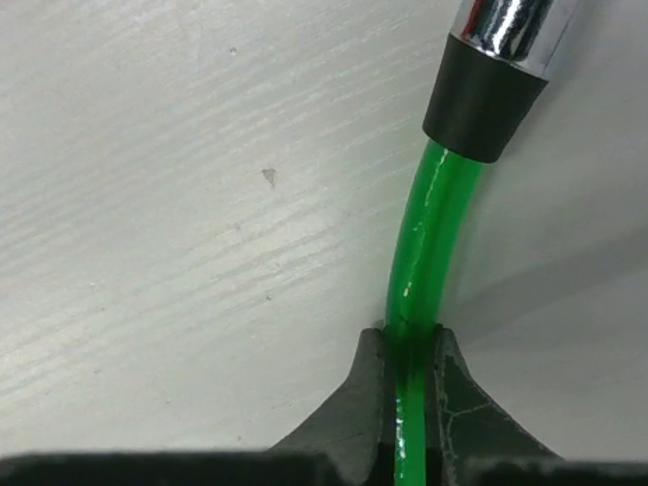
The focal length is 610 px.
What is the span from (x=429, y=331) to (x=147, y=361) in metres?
0.077

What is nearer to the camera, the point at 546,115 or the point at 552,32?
the point at 552,32

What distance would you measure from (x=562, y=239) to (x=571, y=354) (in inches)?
1.24

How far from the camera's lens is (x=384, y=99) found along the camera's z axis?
0.132 m

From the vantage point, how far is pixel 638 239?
5.21 inches

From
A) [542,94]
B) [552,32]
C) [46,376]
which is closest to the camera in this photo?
[552,32]

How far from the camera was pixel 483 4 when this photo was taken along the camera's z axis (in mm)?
106

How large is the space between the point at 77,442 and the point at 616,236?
15.6 centimetres

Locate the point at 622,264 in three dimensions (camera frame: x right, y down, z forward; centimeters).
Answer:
(7.1, 0.5, 13.5)

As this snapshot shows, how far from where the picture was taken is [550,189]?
0.433 ft

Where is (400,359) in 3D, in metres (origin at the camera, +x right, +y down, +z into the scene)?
(0.015, 0.023, 0.117)

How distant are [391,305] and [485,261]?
25mm

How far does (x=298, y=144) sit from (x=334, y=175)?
10 millimetres

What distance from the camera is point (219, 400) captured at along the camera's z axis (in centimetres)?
16.8

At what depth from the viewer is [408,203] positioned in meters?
0.132

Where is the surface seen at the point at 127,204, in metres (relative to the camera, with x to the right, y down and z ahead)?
(-0.045, -0.009, 0.151)

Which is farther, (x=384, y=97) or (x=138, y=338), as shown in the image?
(x=138, y=338)

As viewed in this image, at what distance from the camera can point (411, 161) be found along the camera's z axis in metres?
0.136

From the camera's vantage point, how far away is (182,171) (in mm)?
146

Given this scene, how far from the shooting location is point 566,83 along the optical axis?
0.406ft

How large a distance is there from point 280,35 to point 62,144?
57mm

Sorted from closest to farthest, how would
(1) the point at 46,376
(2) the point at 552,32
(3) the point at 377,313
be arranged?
(2) the point at 552,32
(3) the point at 377,313
(1) the point at 46,376
